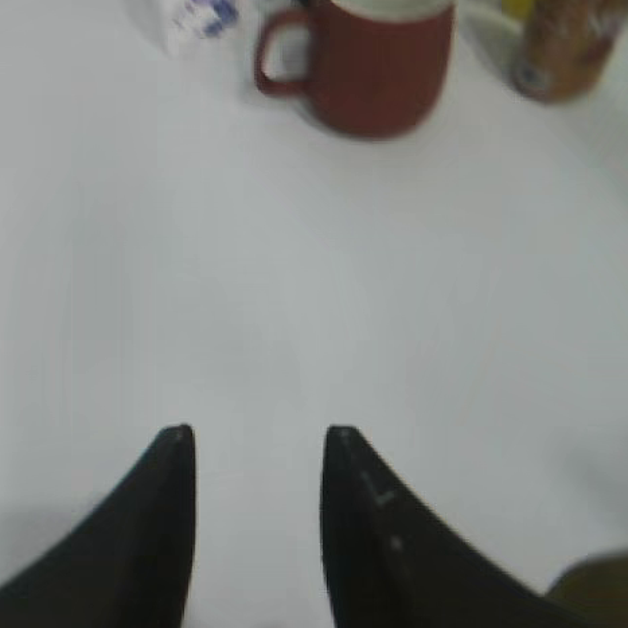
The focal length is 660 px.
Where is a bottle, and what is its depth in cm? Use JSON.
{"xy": [570, 30], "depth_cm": 39.9}
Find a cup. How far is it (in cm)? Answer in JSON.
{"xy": [379, 50], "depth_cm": 35.9}
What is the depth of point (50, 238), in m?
0.379
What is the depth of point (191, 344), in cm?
33.4
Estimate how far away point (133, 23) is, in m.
0.503
